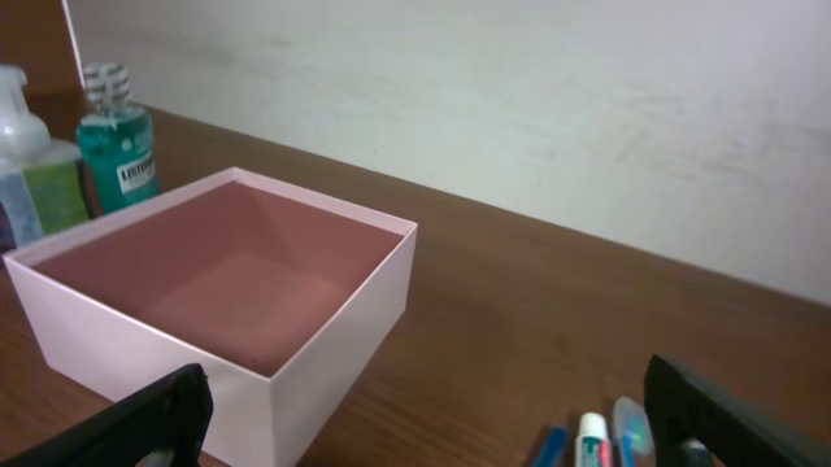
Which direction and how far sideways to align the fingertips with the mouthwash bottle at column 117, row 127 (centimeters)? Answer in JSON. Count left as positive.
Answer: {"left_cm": 25.0}
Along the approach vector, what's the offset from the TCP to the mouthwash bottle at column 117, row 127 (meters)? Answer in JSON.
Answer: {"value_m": 0.282}
